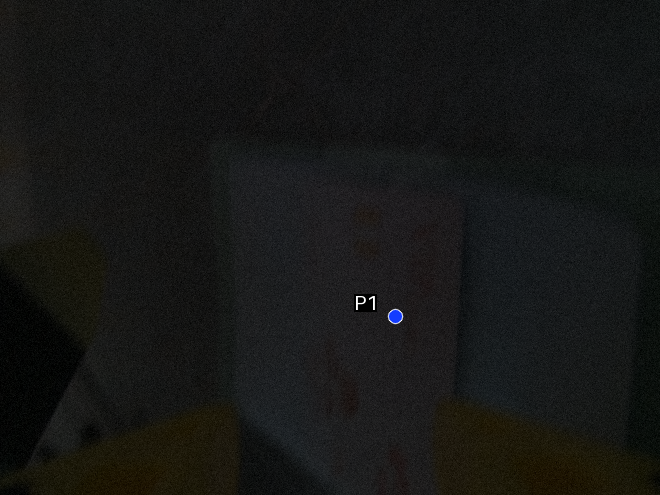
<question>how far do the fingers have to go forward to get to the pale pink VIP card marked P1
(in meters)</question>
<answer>0.031</answer>
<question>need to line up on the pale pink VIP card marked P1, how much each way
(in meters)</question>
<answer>0.015 to the right, 0.002 up</answer>
